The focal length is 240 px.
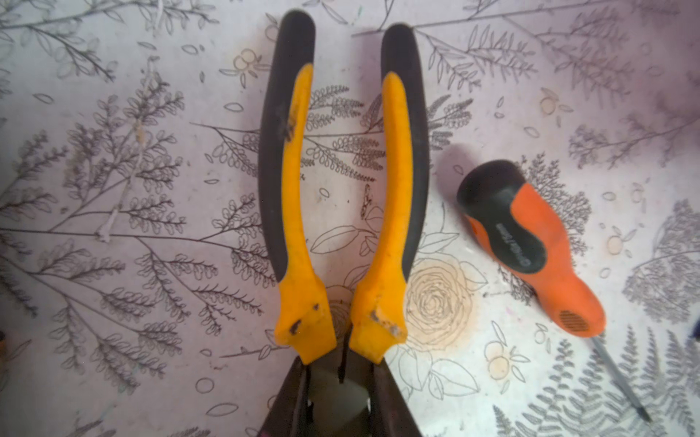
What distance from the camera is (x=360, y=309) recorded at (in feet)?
0.267

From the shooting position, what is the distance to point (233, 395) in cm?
9.5

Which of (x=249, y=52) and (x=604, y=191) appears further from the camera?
(x=604, y=191)

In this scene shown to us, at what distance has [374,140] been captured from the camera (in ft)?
0.330

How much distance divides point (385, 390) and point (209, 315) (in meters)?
0.068

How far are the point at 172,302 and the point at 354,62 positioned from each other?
0.112 metres

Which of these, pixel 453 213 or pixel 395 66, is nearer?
pixel 395 66

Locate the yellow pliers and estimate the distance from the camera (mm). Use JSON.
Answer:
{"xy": [394, 211], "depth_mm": 82}

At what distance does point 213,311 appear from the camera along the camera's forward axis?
93 millimetres

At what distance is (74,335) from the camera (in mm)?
86

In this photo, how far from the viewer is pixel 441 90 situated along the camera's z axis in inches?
4.11

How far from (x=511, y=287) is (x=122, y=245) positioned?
6.30 inches

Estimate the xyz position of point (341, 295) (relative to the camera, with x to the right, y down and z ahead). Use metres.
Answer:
(0.000, 0.025, 0.100)

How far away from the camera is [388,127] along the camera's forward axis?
85 millimetres

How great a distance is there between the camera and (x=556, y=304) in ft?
0.330

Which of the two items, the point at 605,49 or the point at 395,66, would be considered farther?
the point at 605,49

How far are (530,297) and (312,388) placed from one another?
0.106 metres

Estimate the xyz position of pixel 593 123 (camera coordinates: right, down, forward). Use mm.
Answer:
(121, -47, 116)
